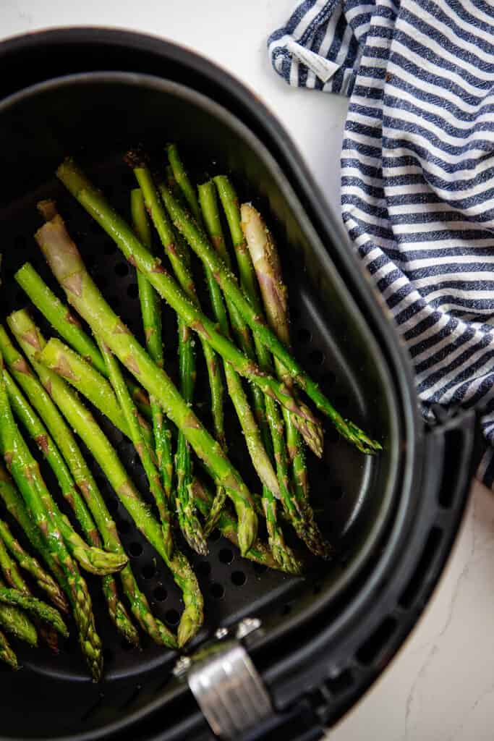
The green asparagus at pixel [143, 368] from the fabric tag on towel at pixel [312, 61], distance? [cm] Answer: approx 15.1 centimeters
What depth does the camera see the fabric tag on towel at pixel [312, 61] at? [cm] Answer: The fabric tag on towel at pixel [312, 61] sits about 44.9 centimeters away.
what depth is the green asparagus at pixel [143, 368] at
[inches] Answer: Around 16.9 inches.
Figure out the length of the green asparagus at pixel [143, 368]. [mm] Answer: That's around 152 millimeters.
